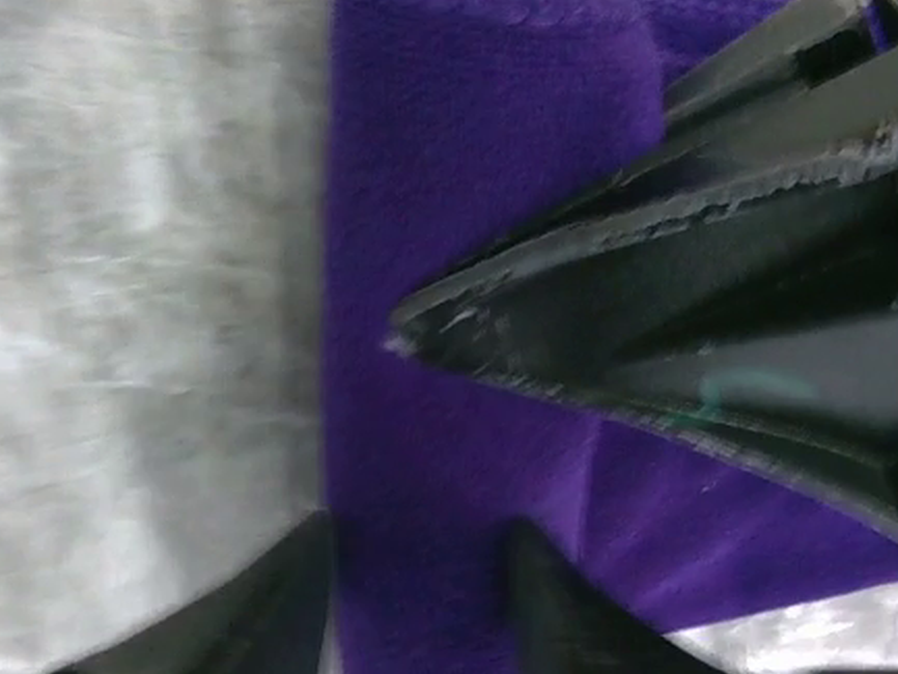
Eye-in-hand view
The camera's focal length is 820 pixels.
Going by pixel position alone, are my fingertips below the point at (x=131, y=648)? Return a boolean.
false

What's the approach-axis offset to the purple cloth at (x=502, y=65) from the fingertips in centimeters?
roughly 2.8 cm

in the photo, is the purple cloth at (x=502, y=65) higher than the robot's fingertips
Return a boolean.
true

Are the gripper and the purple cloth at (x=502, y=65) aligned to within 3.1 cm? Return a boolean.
false

